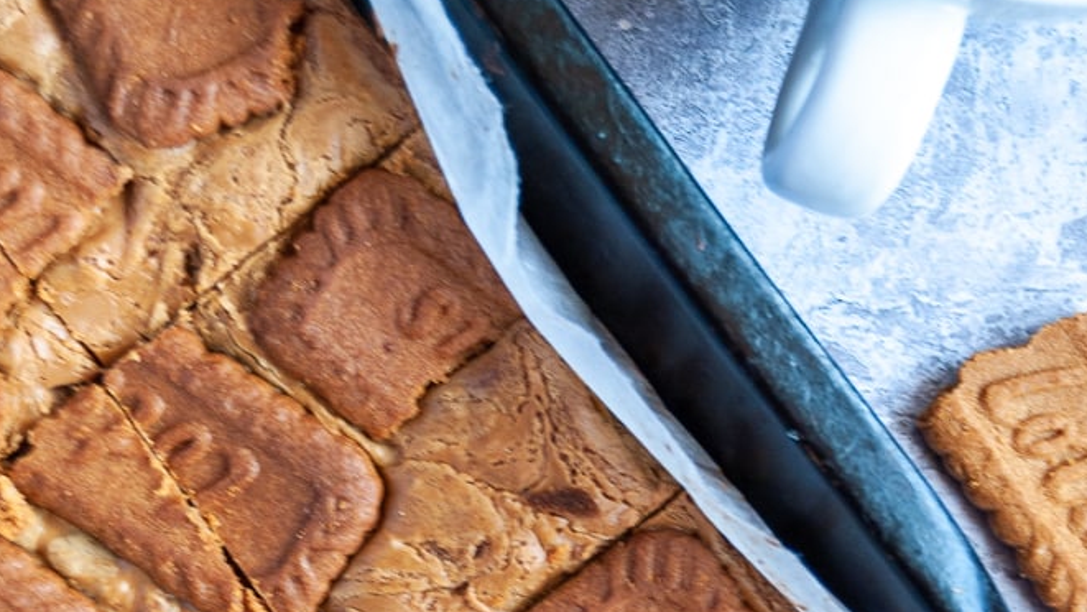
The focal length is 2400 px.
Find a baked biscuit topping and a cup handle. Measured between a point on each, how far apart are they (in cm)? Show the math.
Baked biscuit topping: at (254, 469), depth ~ 29.9 cm
Cup handle: at (860, 86), depth ~ 26.1 cm
Gap in the image plane ~ 8.0 cm
Depth gap = 29.9 - 26.1 = 3.8 cm
Distance = sqrt(gap in the image plane**2 + depth gap**2) = sqrt(8.0**2 + 3.8**2) = 8.9 cm
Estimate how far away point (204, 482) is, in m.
0.300
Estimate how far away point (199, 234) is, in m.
0.301
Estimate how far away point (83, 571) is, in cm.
30.2
